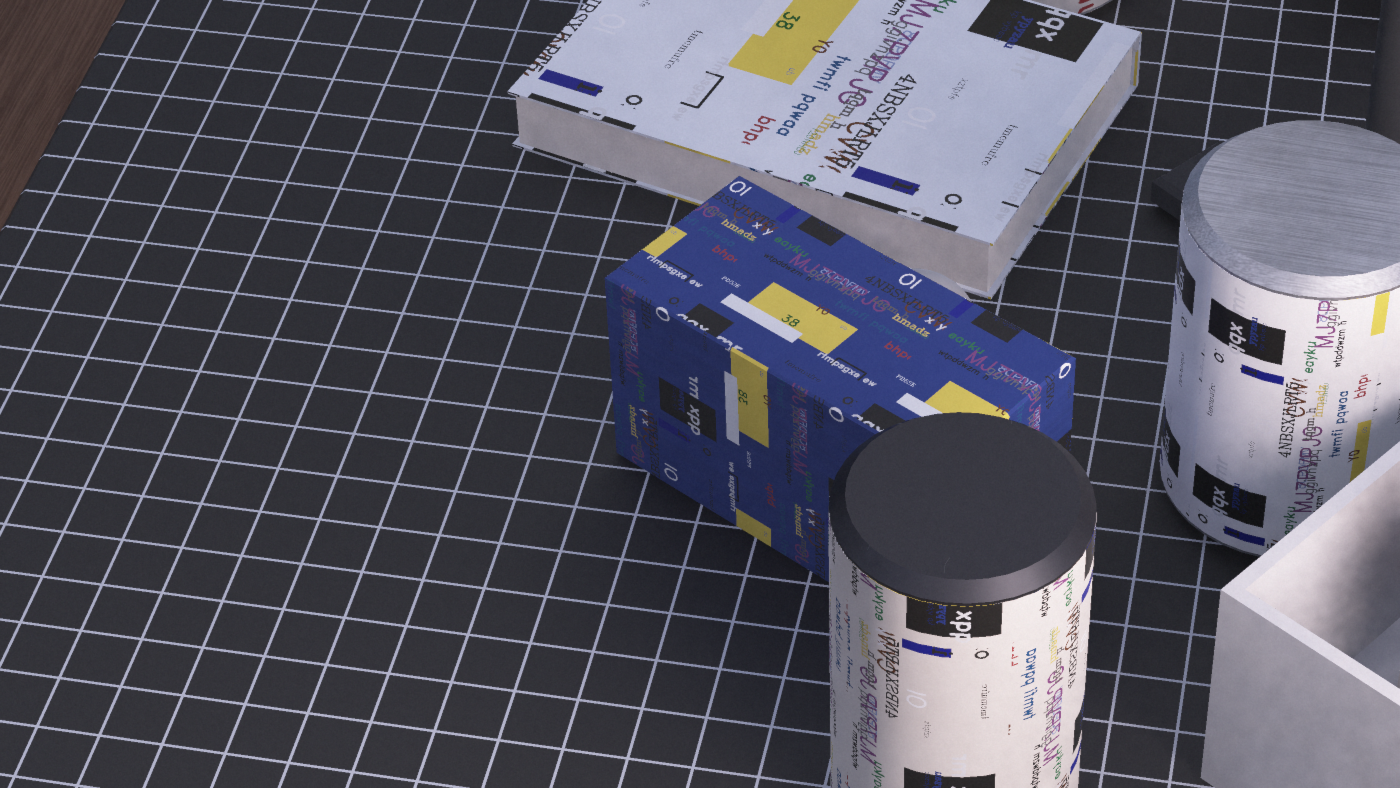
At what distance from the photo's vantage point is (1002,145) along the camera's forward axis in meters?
1.093

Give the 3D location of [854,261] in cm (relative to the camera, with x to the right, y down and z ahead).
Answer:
(4.4, -3.8, 98.1)

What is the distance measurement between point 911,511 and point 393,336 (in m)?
0.280

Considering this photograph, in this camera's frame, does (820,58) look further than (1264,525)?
Yes

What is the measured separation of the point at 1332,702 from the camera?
87.0 cm

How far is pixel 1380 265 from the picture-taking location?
916mm

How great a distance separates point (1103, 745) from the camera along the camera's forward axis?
94.1cm

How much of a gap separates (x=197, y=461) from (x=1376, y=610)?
35.2cm

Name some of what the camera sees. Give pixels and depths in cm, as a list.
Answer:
- box (798, 362): 95.1 cm

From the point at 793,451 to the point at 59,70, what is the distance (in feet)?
5.499

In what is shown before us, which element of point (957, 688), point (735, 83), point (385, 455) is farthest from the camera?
point (735, 83)

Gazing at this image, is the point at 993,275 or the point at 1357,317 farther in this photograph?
the point at 993,275

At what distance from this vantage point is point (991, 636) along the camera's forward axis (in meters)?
0.830

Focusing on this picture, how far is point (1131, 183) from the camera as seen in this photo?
111.3cm

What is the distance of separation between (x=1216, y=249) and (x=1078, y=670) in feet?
0.435

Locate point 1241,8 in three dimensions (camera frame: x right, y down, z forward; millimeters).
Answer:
(186, -133, 1178)

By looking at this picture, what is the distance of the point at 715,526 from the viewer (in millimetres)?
1007

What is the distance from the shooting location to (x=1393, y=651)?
3.146ft
